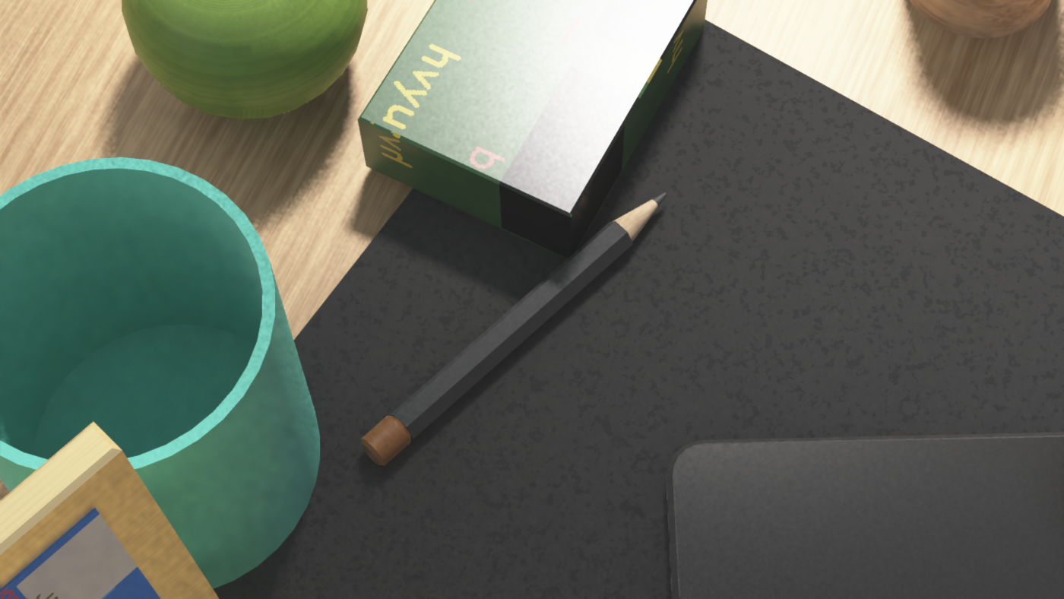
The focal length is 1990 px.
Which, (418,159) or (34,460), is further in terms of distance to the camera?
(418,159)

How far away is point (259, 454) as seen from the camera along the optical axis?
0.486 m

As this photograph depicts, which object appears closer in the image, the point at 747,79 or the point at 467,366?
the point at 467,366

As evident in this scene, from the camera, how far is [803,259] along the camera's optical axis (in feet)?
1.884

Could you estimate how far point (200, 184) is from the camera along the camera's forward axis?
47.8cm

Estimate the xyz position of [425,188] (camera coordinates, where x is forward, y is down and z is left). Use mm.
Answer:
(581, -32, 31)

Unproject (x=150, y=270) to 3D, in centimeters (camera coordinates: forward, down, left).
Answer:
(53.1, -0.8, 10.2)

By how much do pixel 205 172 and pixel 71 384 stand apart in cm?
7.8

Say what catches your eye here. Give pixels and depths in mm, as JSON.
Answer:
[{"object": "pencil", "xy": [505, 335], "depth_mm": 555}]

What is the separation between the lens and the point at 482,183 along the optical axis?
1.833 feet

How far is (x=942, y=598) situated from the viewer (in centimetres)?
52.3

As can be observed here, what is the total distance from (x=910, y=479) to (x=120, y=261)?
0.219 m

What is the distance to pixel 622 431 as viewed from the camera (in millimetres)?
553

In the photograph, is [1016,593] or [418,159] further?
[418,159]

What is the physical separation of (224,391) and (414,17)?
0.449ft

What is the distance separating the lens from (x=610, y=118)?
0.561 m

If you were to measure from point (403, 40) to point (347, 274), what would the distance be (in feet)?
0.269

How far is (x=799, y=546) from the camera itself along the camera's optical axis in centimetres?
52.9
